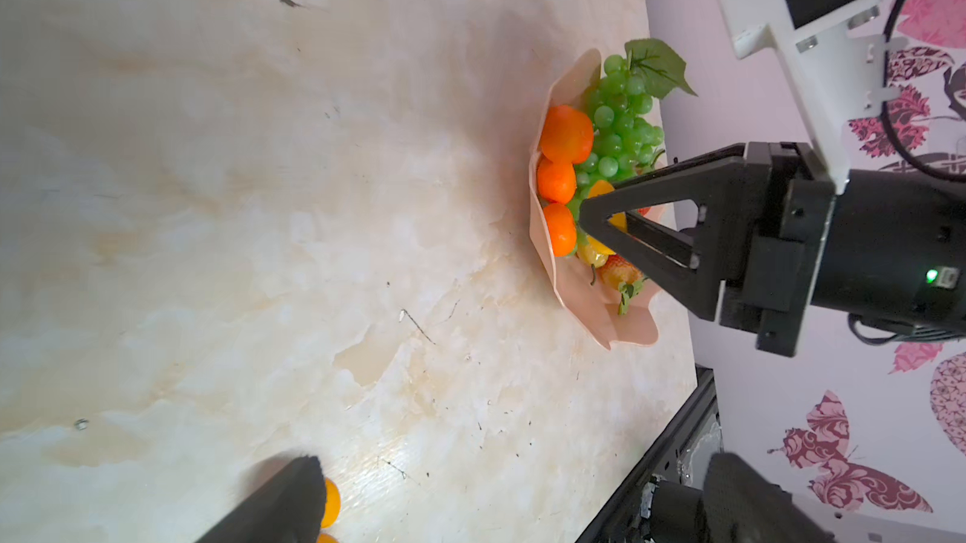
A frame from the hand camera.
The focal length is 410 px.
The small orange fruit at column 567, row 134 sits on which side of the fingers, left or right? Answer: right
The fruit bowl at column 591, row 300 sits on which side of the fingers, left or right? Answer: right
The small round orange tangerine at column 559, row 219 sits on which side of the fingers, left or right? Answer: right
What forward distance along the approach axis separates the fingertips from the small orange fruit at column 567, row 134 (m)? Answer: ~0.260 metres
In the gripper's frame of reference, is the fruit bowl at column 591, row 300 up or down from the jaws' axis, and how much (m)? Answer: down by 0.129 metres
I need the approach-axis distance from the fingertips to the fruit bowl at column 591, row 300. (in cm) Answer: ~26.9 centimetres
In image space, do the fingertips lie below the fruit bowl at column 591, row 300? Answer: yes
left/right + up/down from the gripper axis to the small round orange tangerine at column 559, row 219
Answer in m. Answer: right by 0.043 metres / down by 0.042 metres
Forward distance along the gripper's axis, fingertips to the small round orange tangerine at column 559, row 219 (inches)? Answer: ~9.9 inches
